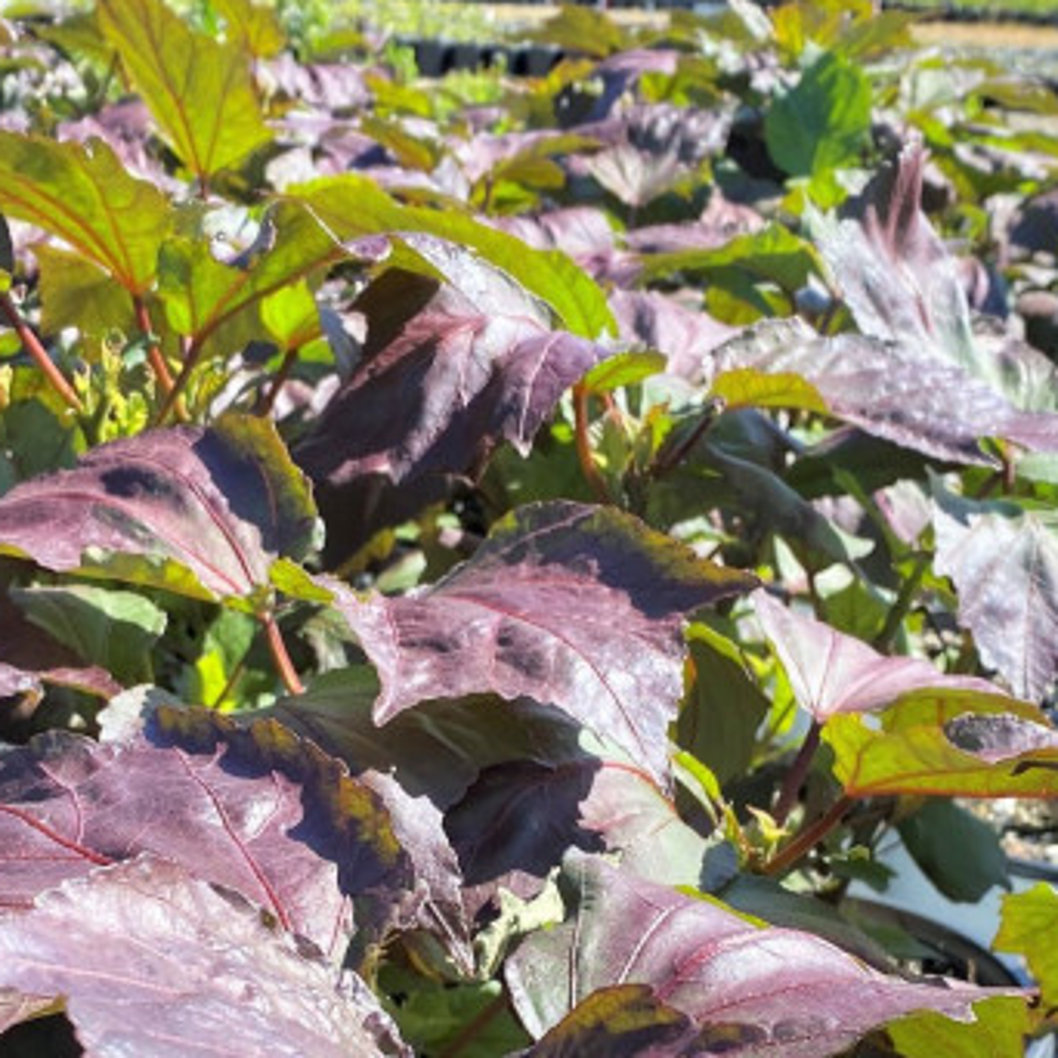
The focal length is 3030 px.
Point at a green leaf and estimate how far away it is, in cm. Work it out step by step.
Position in the image: (468, 233)
Edge pixels: (298, 187), (614, 317)
Span in the image = √((614 - 298)² + (317 - 187)²) = 342 px
True span ≈ 10.6 cm
Distance from the camera = focal length × true span / span in the image = 3030 × 10.6 / 342 = 93.9 cm
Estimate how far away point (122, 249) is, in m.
0.93
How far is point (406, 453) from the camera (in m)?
0.89
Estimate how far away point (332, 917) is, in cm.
70.1
